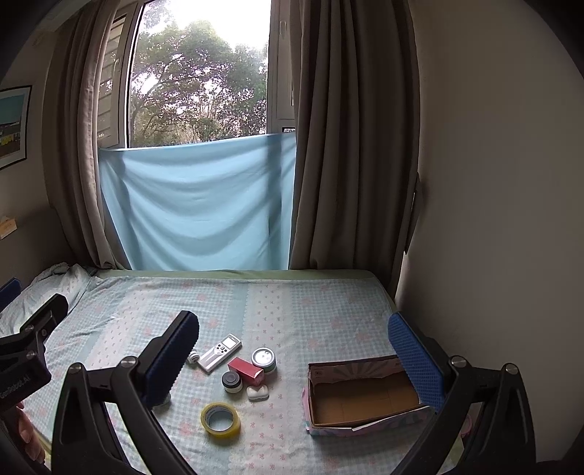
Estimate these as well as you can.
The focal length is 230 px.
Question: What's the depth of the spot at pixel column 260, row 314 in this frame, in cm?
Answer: 79.3 centimeters.

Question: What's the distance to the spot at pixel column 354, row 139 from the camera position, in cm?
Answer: 81.8 centimeters.

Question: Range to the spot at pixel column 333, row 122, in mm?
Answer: 772 millimeters.

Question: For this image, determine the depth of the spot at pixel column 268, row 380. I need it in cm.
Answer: 55.6 centimeters.

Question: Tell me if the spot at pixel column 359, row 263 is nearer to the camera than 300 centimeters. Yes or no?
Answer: Yes.

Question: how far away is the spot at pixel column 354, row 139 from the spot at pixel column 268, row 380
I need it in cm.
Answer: 92.2 centimeters.

